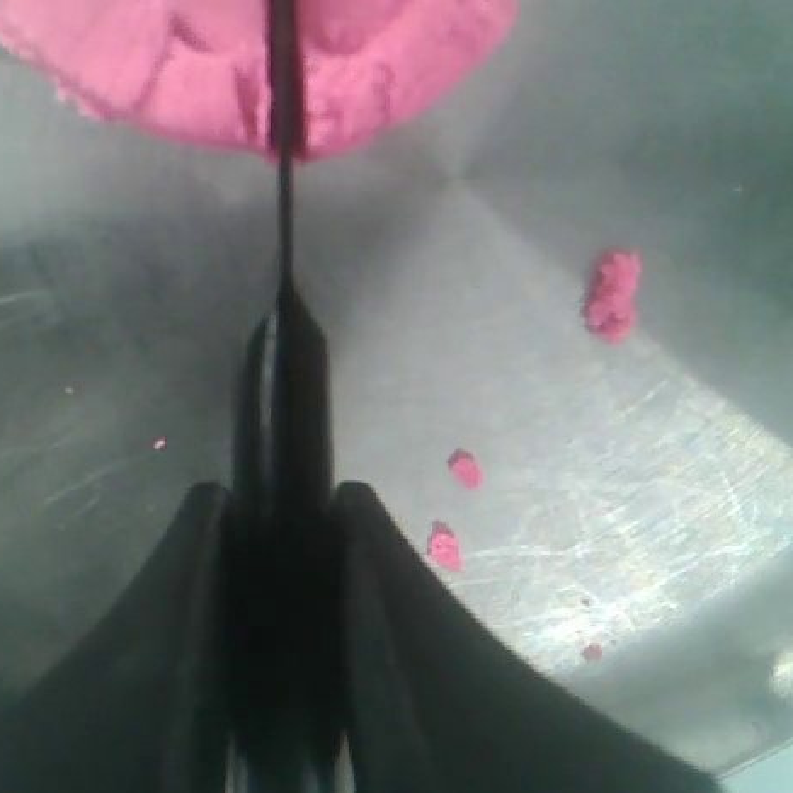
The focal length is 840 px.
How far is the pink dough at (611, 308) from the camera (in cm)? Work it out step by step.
True size ≈ 1.5 cm
Edges: (609, 341), (616, 252)
Size in the image = √((616 − 609)² + (341 − 252)²) = 89 px
Depth = focal length × true size ÷ size in the image = 840 × 1.5 ÷ 89 = 14.2 cm
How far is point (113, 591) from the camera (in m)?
0.146
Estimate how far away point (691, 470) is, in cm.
15.2
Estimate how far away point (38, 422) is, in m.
0.132
